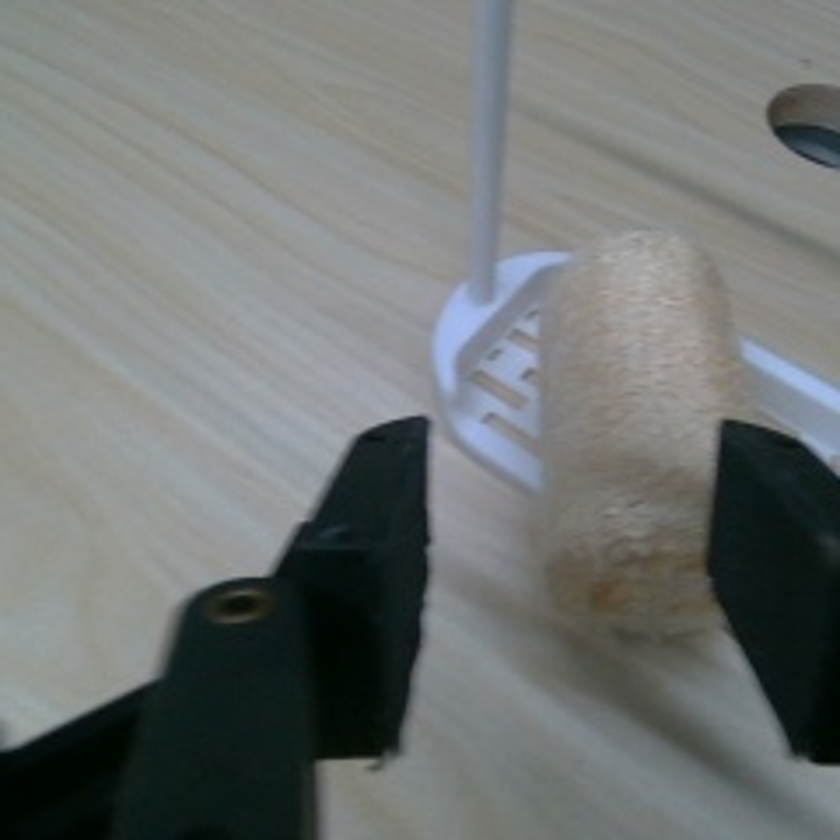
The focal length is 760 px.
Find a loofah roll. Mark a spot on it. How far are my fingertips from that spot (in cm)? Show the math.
Where the fingertips would meet: at (555, 464), depth ≈ 11.2 cm
Loofah roll: at (638, 355), depth ≈ 15.7 cm
Forward = object depth - fingertip depth = 15.7 - 11.2 = 4.5 cm
Right of the fingertips ≈ 2.1 cm
Down from the fingertips ≈ -2.0 cm
Distance = √(forward² + right² + down²) = √(4.5² + 2.1² + (-2.0)²) = 5.4 cm
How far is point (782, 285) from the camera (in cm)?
23.1
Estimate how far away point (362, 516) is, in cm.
7.7
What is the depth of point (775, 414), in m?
0.200
